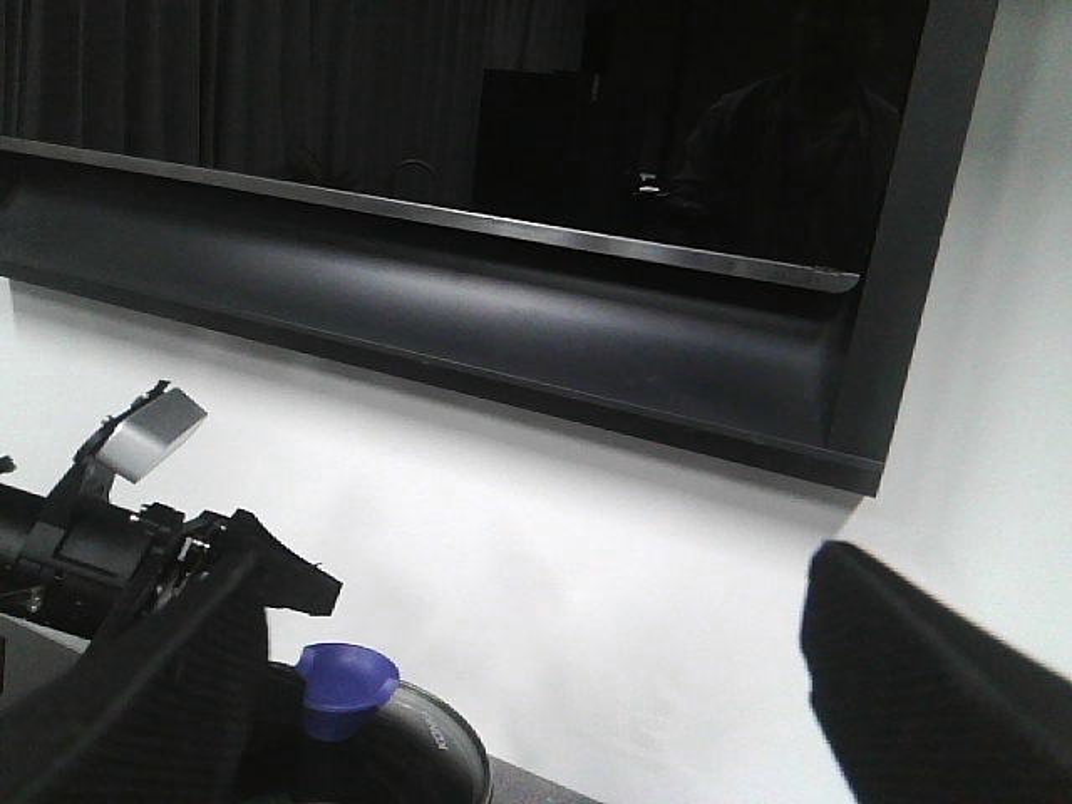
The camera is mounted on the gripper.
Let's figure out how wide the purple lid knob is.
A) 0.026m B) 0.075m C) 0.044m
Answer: C
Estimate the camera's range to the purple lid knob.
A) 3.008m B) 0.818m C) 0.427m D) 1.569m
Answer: C
